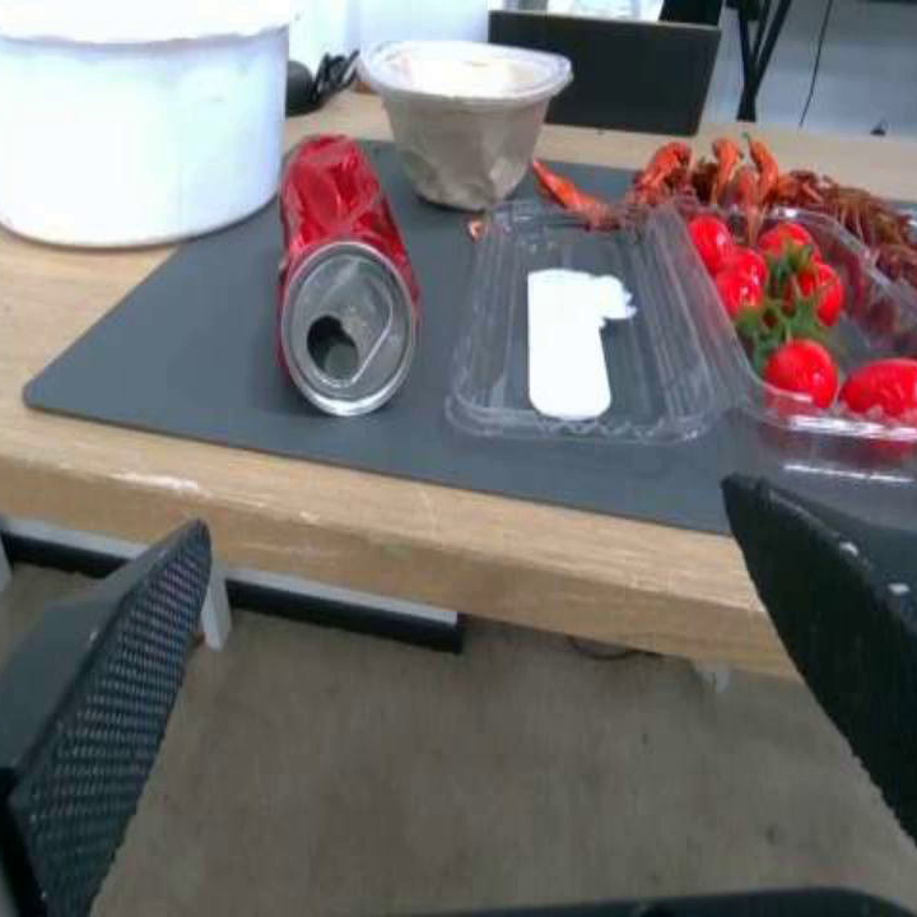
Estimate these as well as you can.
If you measured from the camera, would the large white bowl at (120, 122) or the crushed red can be closer? Answer in a sentence. In the depth comparison of the large white bowl at (120, 122) and the crushed red can, the closer one is the crushed red can.
What does the crushed red can measure lengthwise? Answer in a sentence. At its longest, the crushed red can measures roughly 12.6 cm.
Hey, how wide's the crushed red can? Answer in a sentence. The true width of the crushed red can is 5.2 cm.
